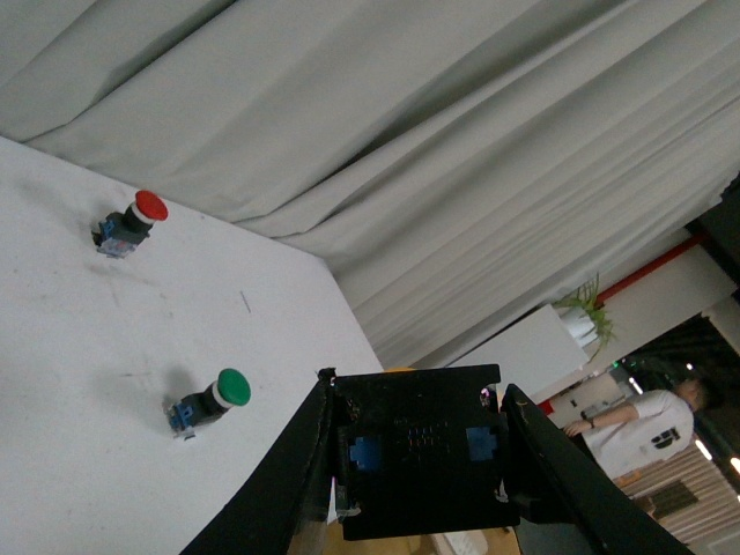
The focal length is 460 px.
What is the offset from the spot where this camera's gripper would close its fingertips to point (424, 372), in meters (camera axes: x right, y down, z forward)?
(0.002, -0.004, -0.014)

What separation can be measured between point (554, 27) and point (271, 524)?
31.25 inches

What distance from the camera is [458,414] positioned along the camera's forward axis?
86mm

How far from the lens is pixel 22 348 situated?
13.89 inches

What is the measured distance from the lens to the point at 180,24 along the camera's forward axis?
42.3 cm

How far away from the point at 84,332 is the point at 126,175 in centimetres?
24.3

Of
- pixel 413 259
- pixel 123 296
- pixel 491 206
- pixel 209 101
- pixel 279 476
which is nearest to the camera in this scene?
pixel 279 476

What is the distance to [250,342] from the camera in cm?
62.6

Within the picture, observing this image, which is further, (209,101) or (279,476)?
(209,101)

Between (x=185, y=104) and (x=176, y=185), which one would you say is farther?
(x=176, y=185)

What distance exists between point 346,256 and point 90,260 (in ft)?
2.12

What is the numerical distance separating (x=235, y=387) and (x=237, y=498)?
0.38 m

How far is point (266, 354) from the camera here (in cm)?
64.5

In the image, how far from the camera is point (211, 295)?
609mm

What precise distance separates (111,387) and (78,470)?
79mm

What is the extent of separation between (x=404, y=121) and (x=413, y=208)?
283 millimetres

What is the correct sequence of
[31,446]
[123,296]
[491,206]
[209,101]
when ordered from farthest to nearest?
[491,206] → [209,101] → [123,296] → [31,446]

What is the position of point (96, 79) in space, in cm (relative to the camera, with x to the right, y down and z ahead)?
(-26.0, -19.5, 43.4)

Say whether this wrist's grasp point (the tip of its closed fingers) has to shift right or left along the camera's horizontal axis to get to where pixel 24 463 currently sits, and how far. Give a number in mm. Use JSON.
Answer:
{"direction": "left", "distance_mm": 242}

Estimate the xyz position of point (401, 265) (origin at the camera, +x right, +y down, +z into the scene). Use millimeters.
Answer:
(75, -45, 1101)

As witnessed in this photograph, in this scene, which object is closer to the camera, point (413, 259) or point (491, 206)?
point (491, 206)

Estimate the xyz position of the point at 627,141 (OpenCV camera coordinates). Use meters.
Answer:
(0.641, -0.355, 1.140)

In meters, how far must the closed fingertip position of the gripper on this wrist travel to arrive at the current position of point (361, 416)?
0.02

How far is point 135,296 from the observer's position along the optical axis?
1.604 ft

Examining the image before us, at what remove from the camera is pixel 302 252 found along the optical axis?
3.294 ft

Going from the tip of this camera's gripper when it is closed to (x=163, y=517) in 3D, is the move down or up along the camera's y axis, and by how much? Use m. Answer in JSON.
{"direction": "down", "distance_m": 0.168}

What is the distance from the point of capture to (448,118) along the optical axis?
2.353ft
